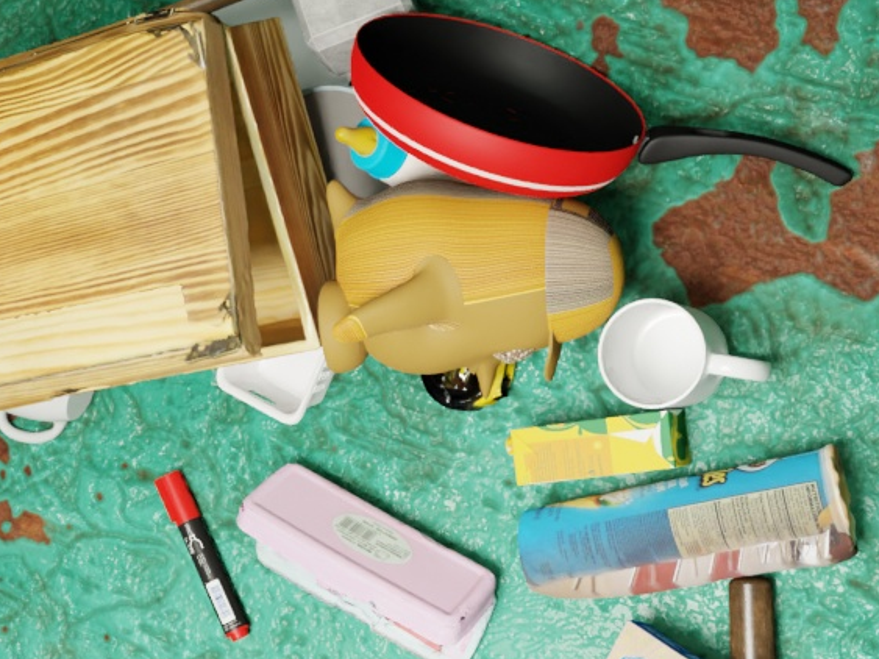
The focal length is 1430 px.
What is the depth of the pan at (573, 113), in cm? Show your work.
Opposite edges: (339, 135), (845, 183)
Physical size across the line of sight ≈ 35.4 cm
Size in pixels = √((845 - 339)² + (183 - 135)²) = 508 px
Depth = focal length · physical size / size in pixels = 1430 · 35.4 / 508 = 99.6 cm
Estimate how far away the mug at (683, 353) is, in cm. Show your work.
Opposite edges: (597, 363), (770, 363)
Physical size across the line of sight ≈ 12.0 cm
Size in pixels = 770 - 597 = 173 px
Depth = focal length · physical size / size in pixels = 1430 · 12.0 / 173 = 99.2 cm
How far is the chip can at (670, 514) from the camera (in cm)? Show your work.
Opposite edges: (522, 567), (848, 499)
Physical size across the line of sight ≈ 23.3 cm
Size in pixels = √((848 - 522)² + (567 - 499)²) = 333 px
Depth = focal length · physical size / size in pixels = 1430 · 23.3 / 333 = 100.1 cm
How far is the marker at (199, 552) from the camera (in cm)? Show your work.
Opposite edges: (167, 474), (243, 637)
Physical size across the line of sight ≈ 14.6 cm
Size in pixels = √((243 - 167)² + (637 - 474)²) = 180 px
Depth = focal length · physical size / size in pixels = 1430 · 14.6 / 180 = 116.0 cm
